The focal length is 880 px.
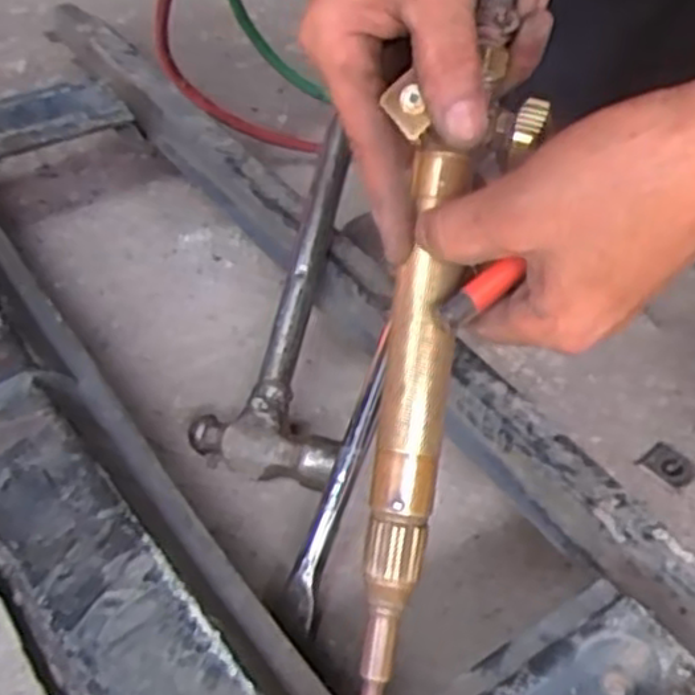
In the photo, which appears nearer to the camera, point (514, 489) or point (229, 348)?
point (514, 489)

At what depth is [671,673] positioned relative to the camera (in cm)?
44.4

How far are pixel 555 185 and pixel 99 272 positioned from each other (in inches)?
24.37

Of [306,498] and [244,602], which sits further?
[306,498]

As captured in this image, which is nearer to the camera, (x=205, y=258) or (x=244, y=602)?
(x=244, y=602)

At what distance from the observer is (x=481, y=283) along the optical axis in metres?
0.331

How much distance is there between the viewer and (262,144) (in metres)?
0.909

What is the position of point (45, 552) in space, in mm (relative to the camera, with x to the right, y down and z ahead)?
(-170, 116, 495)

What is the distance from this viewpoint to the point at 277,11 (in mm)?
1191

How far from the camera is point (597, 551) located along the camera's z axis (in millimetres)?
530

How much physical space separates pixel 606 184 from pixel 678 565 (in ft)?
1.009

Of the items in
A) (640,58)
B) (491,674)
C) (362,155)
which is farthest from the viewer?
(640,58)

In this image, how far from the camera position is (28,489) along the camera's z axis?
0.522 meters

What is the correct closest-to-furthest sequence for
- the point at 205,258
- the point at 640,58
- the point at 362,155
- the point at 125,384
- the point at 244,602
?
the point at 362,155
the point at 244,602
the point at 640,58
the point at 125,384
the point at 205,258

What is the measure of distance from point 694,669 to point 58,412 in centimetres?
39.9

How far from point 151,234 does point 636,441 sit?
495 mm

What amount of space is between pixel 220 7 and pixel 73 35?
0.237m

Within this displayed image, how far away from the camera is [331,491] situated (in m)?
0.584

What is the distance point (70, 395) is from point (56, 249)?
0.291m

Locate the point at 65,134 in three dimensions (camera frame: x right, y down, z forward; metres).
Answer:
(-0.260, -0.196, 0.821)

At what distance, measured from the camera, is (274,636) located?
0.477 meters

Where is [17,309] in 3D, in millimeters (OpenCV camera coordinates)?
(-237, -27, 638)

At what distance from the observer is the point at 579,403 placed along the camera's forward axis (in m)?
0.703
